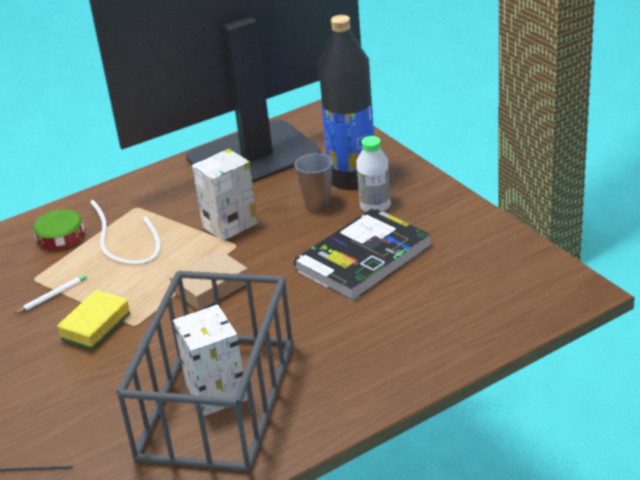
### Distance from camera to the pencil at 52,293: does it exceed 4 m?
no

### How far away from the viewer does the can at 59,230 sit?
Around 2.00 m.

### Estimate the real-world distance between the pencil at 52,293 and the bottle at 373,176.
approx 0.57 m

### how far behind the bottle at 373,176, depth-wise, is the spot at 584,441?
About 0.65 m.

